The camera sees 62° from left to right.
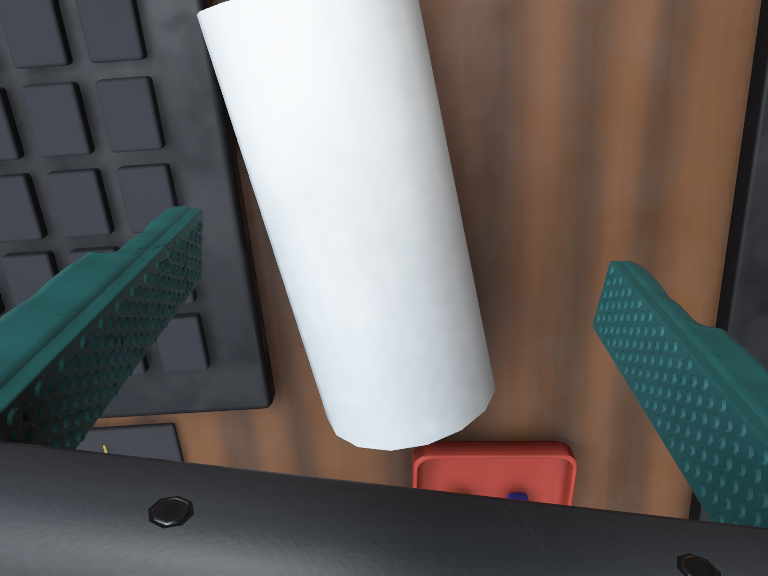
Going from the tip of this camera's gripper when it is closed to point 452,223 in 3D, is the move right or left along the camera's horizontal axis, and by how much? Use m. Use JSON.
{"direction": "right", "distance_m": 0.024}

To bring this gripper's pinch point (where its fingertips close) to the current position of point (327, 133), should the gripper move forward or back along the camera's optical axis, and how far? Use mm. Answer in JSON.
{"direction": "forward", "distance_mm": 34}

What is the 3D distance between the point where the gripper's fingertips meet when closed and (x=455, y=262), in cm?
7.9

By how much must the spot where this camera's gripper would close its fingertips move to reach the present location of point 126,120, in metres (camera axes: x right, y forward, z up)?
(-0.127, 0.095, 0.072)

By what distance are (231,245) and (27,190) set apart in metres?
0.101

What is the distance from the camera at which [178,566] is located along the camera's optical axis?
64 mm

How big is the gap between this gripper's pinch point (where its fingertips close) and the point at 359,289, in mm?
63

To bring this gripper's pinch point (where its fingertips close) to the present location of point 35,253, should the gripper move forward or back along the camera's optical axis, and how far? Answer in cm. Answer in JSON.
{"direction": "forward", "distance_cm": 12.4}

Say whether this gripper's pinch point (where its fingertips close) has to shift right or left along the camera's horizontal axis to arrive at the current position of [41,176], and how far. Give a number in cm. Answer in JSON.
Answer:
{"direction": "left", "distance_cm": 17.7}

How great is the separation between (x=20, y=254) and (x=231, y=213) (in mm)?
111

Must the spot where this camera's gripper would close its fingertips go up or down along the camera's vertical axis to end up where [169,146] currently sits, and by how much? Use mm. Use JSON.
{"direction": "up", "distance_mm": 63}

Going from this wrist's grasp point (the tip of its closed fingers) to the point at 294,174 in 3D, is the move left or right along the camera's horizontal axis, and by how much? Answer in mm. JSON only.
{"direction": "left", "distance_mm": 41}

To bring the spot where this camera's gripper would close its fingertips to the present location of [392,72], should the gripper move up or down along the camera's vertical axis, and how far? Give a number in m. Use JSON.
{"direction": "up", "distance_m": 0.075}

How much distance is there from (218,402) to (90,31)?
0.203 meters

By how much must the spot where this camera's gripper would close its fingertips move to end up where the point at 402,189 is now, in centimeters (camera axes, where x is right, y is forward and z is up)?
(0.1, 4.8, 3.3)

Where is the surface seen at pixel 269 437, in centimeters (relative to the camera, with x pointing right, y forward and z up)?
(-7.2, 40.5, -9.4)

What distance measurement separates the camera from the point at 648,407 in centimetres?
16.6

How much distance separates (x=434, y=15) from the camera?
30.8 centimetres

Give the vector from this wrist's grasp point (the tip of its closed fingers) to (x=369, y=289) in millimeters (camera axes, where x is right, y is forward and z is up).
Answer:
(-12, 60, -7)

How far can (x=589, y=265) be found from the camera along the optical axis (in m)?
0.359
